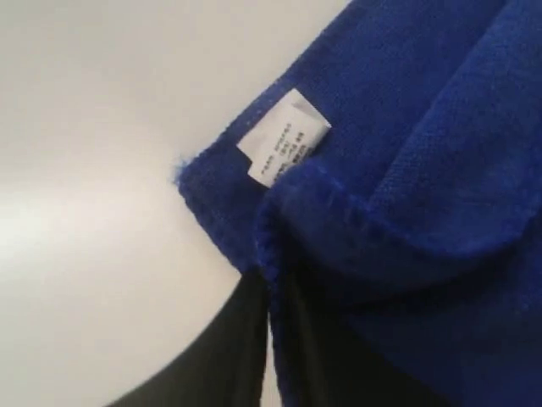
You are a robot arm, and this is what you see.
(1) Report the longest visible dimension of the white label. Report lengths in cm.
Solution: 3.0 centimetres end to end.
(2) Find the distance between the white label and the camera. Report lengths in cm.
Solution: Estimated at 13.0 centimetres.
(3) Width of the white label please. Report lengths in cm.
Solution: Around 1.9 centimetres, I'd say.
